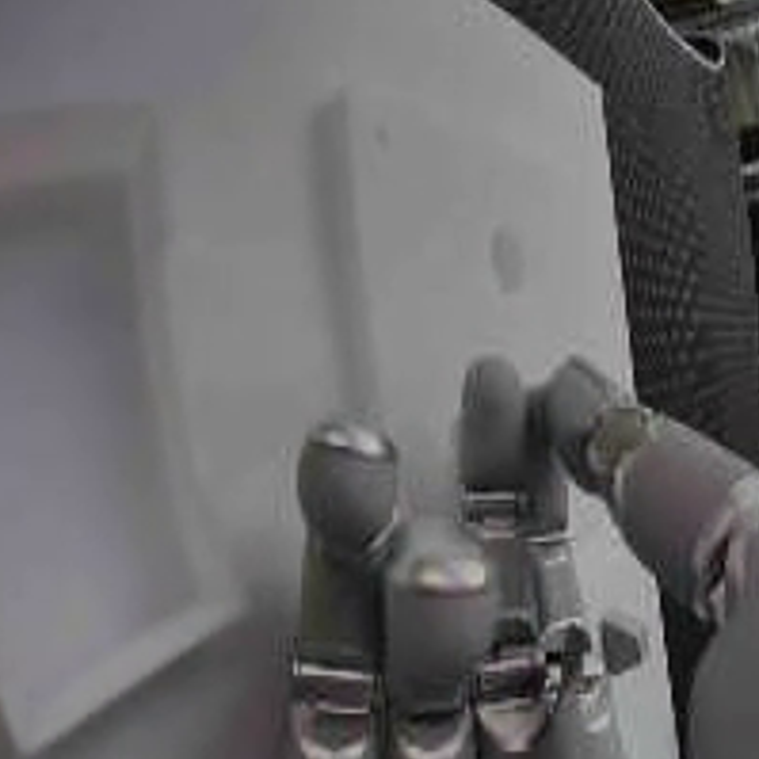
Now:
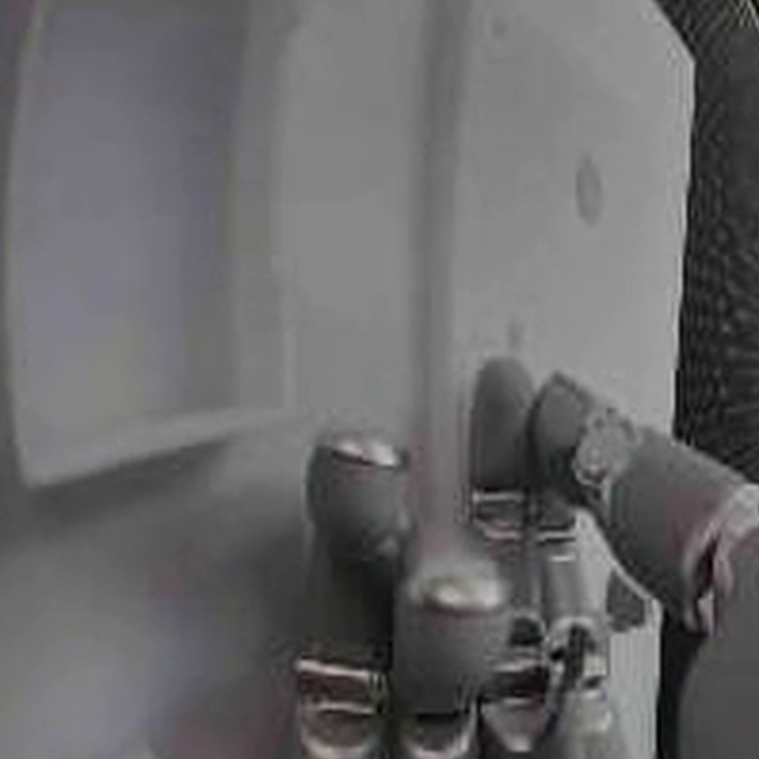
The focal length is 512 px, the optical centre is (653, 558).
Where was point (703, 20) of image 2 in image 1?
[603, 41]
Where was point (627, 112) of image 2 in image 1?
[535, 165]
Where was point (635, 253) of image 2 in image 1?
[568, 302]
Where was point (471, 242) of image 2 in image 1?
[393, 360]
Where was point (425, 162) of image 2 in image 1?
[332, 300]
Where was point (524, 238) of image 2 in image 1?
[447, 334]
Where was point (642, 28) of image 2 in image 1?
[537, 74]
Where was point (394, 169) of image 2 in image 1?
[303, 319]
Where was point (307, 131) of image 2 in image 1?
[209, 318]
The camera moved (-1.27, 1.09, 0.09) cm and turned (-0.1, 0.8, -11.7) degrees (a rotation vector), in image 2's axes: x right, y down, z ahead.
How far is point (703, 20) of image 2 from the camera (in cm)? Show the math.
Match in image 1: (603, 41)
Lens distortion: too large to triangulate
Depth ~ 23.5 cm
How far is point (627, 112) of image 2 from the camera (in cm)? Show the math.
Match in image 1: (535, 165)
Lens distortion: too large to triangulate
Depth ~ 17.8 cm
